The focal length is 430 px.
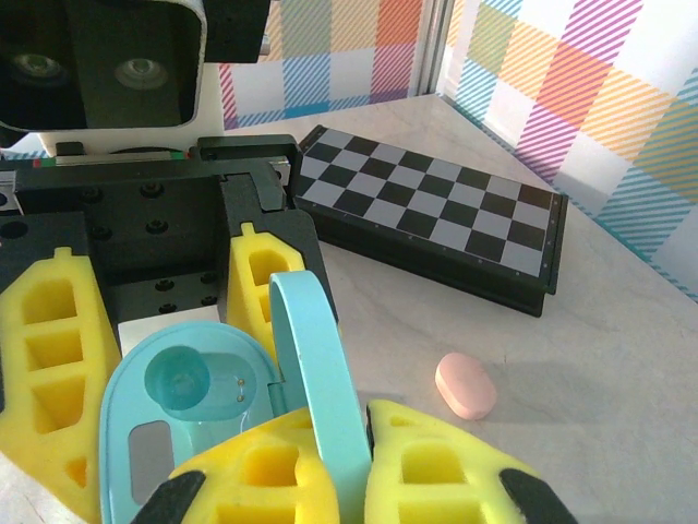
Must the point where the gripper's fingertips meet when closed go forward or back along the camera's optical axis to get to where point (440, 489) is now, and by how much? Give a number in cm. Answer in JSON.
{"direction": "back", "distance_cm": 3.4}

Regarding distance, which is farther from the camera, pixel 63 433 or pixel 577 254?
pixel 577 254

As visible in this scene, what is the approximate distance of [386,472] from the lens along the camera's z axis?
63 millimetres

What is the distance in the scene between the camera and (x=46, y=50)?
75 millimetres

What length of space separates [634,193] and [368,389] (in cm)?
43.2

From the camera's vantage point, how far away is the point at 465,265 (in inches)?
17.98

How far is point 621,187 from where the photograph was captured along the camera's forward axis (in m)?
0.56

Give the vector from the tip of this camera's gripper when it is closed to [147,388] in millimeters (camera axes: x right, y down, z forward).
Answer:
(-46, -7, 4)

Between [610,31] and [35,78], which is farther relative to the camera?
[610,31]

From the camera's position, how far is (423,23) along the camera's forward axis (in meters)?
0.77

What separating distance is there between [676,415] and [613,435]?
0.233 ft

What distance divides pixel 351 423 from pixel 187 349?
5.2 centimetres

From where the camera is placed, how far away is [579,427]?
380mm

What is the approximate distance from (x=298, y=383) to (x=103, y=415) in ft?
0.14

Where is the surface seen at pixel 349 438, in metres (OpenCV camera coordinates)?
(0.001, 0.027, 0.067)

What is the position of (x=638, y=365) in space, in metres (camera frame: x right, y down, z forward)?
(0.297, 0.102, 0.427)

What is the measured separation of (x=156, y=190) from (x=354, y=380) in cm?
31.2

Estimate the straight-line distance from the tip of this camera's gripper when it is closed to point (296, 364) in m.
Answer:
0.02

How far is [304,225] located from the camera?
129mm

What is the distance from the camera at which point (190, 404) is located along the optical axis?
9.8cm

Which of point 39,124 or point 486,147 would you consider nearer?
point 39,124

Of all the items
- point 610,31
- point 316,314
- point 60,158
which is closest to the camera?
point 316,314

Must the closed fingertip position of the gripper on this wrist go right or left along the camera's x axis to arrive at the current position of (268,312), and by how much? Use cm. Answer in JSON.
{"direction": "left", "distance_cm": 2.2}

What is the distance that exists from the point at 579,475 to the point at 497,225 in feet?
0.87

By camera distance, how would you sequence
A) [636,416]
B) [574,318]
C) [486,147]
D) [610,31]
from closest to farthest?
[636,416] < [574,318] < [610,31] < [486,147]

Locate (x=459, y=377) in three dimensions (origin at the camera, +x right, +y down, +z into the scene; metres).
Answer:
(0.103, 0.101, 0.379)

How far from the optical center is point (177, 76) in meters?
0.09
